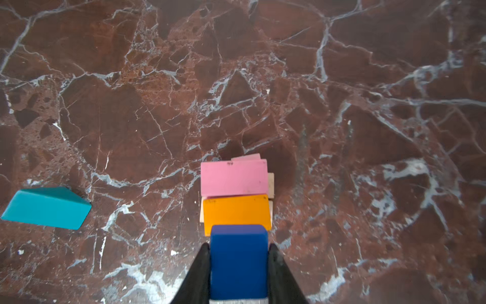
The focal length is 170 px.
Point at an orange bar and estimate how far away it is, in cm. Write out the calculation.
Position in the image: (237, 213)
Edge pixels: (203, 217), (270, 211)
Apparent span = sqrt((270 - 203)^2 + (217 - 211)^2) = 67 px
True span ≈ 5.8 cm
Distance from the camera = focal length * true span / apparent span = 170 * 5.8 / 67 = 14.7 cm
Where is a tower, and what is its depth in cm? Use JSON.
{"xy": [234, 178], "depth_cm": 15.3}
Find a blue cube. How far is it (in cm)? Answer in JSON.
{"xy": [238, 260], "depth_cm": 8.8}
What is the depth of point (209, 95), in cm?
21.3
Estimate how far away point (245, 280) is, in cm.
8.7
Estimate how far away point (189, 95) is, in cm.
21.3
